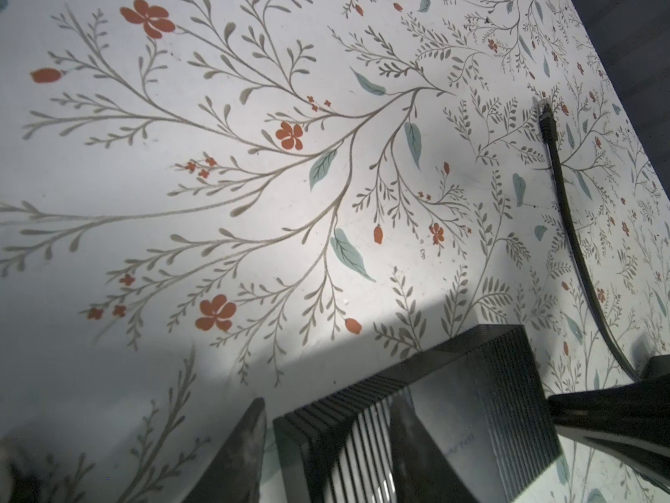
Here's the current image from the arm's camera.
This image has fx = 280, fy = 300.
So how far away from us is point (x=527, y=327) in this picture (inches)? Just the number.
8.2

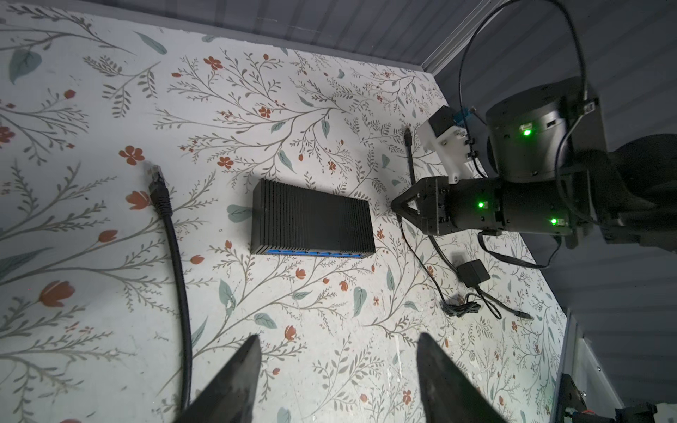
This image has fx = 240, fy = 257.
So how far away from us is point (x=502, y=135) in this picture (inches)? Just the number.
8.0

